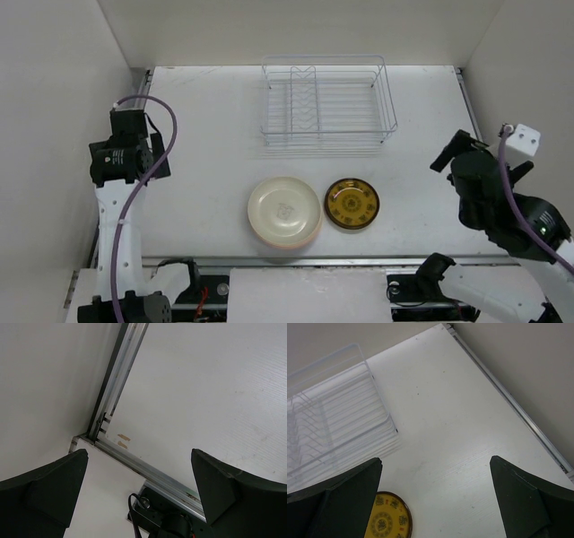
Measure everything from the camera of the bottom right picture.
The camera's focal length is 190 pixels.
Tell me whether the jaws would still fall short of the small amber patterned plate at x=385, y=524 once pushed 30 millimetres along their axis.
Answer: yes
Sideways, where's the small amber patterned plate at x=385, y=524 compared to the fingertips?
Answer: 122 millimetres to the left
